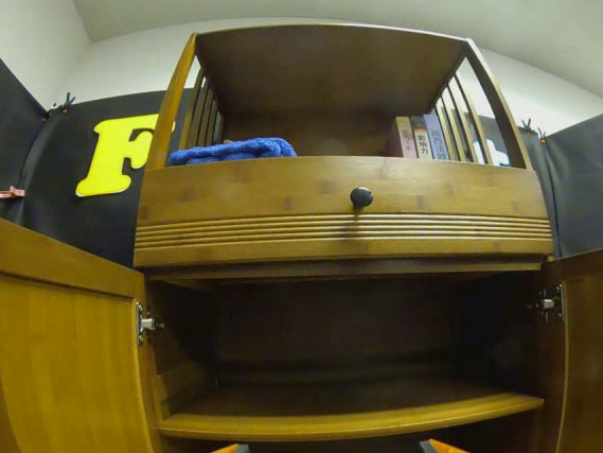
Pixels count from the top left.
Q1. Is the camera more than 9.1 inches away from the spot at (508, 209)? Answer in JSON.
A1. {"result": true}

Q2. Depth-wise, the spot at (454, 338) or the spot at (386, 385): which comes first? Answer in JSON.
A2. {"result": "spot at (386, 385)"}

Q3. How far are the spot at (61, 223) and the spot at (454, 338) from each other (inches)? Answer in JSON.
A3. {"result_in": 43.8}

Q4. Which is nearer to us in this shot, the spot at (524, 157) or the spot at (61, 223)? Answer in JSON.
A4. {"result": "spot at (524, 157)"}

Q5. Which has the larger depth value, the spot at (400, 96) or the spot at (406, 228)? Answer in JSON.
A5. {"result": "spot at (400, 96)"}

